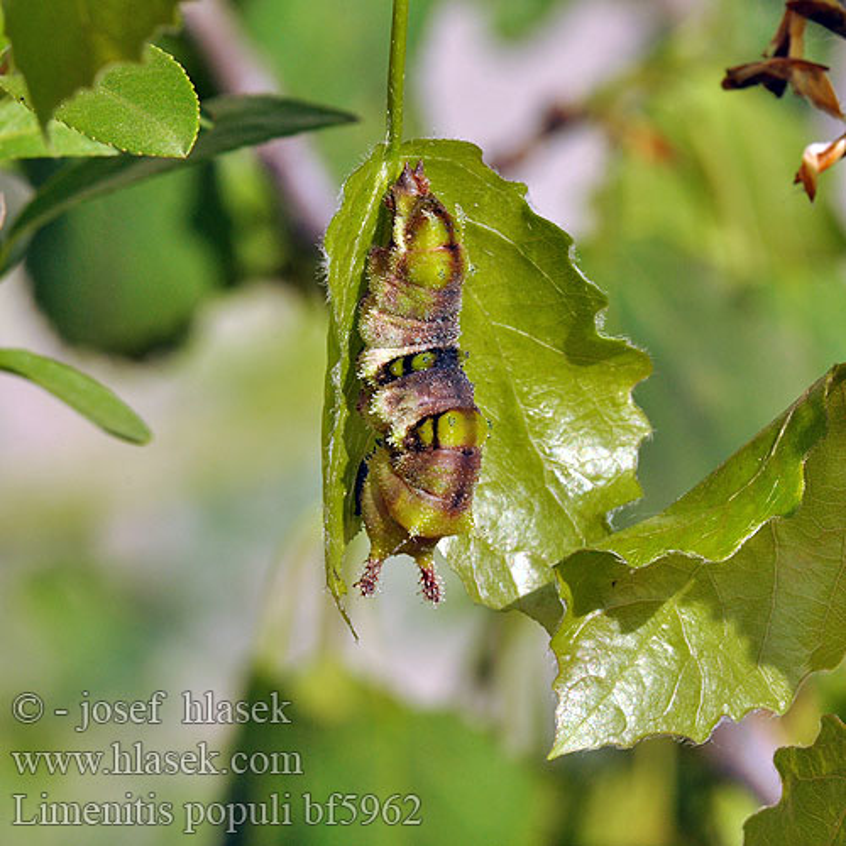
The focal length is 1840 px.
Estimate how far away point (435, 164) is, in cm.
16.8
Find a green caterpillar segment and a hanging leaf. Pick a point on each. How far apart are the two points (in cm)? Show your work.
Green caterpillar segment: pixel (417, 386), depth ≈ 16.0 cm
Hanging leaf: pixel (510, 378), depth ≈ 16.7 cm
Offset across the image ≈ 0.8 cm
Depth offset = 16.7 - 16.0 = 0.7 cm
Total distance = √(offset across the image² + depth offset²) = √(0.8² + 0.7²) = 1.1 cm
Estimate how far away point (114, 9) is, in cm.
13.2
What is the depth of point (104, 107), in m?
0.150
